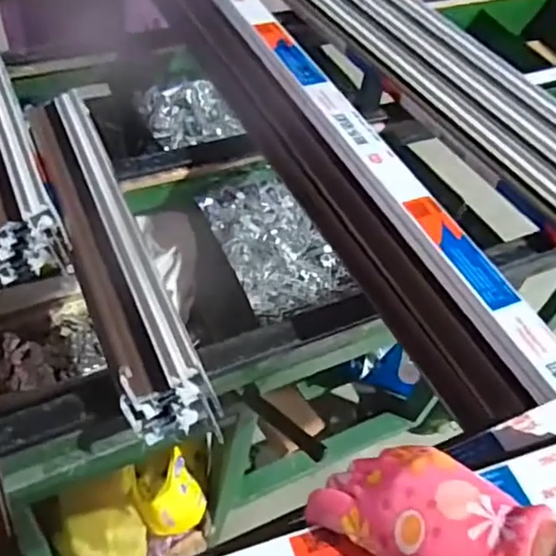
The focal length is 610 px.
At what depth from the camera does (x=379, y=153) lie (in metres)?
0.721

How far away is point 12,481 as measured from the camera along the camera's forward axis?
69.0 cm

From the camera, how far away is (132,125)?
1077 millimetres

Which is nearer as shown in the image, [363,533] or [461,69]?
[363,533]

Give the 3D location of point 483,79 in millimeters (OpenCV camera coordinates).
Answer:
(374, -362, 1142)

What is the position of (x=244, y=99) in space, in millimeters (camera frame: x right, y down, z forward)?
(-52, -276, 945)

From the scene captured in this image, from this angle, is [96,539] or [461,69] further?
[461,69]

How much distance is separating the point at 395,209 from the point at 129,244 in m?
0.300

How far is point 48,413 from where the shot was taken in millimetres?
608

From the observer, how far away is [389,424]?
145.0cm

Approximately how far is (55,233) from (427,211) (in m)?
0.421

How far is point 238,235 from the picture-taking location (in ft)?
3.316

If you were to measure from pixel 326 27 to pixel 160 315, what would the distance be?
748 mm

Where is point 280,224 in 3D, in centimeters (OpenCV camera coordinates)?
(0.4, -9.2, 105.9)

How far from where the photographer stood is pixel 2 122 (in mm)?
765

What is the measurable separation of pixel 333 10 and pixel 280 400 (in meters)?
0.821

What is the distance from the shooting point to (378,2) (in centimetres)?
127.2

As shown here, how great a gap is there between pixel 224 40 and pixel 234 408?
1.858 feet

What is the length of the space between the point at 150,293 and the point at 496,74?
2.766ft

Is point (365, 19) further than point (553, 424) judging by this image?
Yes

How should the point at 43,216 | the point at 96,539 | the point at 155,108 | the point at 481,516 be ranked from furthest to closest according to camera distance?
the point at 155,108 → the point at 96,539 → the point at 43,216 → the point at 481,516

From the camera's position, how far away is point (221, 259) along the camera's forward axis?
898 mm

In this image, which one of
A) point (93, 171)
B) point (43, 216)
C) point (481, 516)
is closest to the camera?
point (481, 516)
